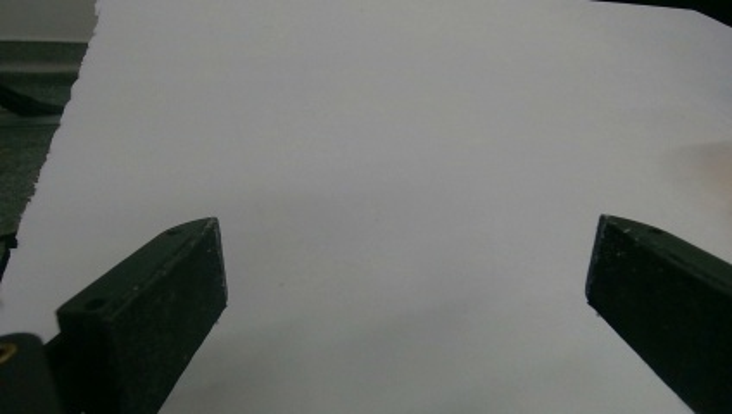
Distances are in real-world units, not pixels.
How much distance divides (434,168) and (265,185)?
0.098m

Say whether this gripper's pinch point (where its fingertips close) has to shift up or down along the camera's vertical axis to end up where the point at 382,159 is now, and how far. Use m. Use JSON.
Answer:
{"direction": "up", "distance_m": 0.036}

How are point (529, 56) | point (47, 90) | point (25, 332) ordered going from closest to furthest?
point (25, 332) < point (529, 56) < point (47, 90)

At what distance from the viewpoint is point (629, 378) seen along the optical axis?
5.89 inches

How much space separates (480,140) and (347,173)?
0.100m

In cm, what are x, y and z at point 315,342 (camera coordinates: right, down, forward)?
(-1.9, 5.0, 14.0)

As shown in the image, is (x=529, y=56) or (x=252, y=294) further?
(x=529, y=56)

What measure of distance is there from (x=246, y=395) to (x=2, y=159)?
1.430 metres

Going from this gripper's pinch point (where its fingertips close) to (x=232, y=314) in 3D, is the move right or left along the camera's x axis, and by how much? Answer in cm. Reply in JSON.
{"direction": "left", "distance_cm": 6.0}

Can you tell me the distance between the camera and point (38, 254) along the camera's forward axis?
0.472 ft

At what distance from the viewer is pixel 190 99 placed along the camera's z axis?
0.753 feet

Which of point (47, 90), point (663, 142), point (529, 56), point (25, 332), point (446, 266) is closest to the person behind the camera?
point (25, 332)

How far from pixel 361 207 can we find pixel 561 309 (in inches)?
4.09

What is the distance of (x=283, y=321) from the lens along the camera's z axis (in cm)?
14.3

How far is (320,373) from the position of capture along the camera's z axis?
13.3 cm

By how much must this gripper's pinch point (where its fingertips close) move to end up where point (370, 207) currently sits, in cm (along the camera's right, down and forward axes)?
(-0.8, -0.7, 7.9)

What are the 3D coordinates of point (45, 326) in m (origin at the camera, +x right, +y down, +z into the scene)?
(-0.109, 0.041, 0.127)

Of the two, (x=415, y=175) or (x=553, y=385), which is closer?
(x=553, y=385)

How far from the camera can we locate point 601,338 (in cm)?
16.0

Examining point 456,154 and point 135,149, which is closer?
point 135,149

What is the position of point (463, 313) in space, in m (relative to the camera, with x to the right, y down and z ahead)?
(0.041, 0.045, 0.159)

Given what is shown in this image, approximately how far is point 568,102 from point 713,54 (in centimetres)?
33.0

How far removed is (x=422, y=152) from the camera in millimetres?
231

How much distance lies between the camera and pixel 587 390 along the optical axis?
5.66 inches

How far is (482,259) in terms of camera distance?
18.1 cm

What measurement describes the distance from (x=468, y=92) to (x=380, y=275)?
19.2 cm

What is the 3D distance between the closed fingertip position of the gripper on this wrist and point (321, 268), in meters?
0.060
